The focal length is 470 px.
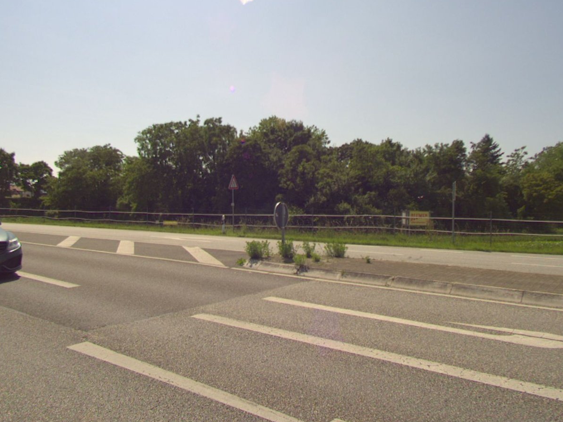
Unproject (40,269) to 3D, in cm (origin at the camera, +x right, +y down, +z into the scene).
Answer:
(-525, 124, 1000)

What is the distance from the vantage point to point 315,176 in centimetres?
5746

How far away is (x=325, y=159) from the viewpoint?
61.3m

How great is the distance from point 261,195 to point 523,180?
40.0m

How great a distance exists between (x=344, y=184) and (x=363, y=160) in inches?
265

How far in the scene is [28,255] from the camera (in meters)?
12.6

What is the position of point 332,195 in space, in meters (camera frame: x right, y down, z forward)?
(5.61, -1.78, 53.61)

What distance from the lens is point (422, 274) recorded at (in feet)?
27.8

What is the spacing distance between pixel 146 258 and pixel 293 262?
409 centimetres

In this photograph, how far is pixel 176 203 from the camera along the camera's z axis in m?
65.2

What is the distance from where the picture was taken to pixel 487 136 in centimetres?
7977

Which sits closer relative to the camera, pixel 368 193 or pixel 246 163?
pixel 368 193

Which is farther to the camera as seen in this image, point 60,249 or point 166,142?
point 166,142

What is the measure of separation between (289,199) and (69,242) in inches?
1645

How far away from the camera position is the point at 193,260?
11.4 metres

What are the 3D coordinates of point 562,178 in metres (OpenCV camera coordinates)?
(46.90, -5.41, 82.38)

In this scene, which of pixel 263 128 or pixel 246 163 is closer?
pixel 246 163

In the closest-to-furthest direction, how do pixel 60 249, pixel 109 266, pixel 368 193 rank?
pixel 109 266
pixel 60 249
pixel 368 193

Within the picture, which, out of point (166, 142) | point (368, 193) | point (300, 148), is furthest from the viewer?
point (166, 142)

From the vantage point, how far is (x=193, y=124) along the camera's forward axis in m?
68.1

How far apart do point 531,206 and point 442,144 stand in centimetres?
1856

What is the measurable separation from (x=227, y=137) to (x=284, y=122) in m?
14.3

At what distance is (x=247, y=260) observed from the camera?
37.5 ft
